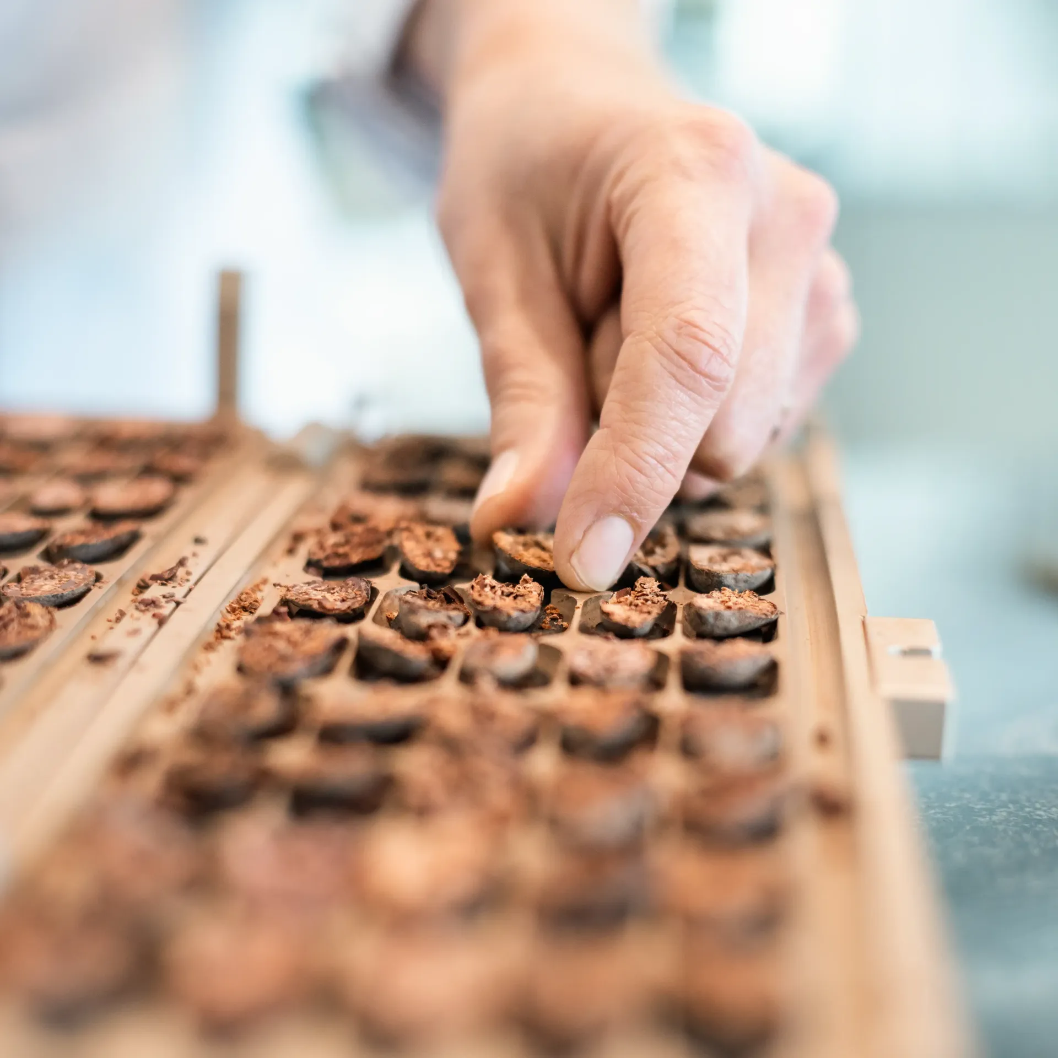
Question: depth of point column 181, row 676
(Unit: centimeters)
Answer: 28.6 centimetres

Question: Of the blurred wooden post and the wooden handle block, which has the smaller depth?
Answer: the wooden handle block

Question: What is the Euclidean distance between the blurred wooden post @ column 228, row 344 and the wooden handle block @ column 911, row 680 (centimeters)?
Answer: 23.2 centimetres

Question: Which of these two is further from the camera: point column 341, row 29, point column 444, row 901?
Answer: point column 341, row 29

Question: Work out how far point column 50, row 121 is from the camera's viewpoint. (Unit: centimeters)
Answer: 49.7 centimetres

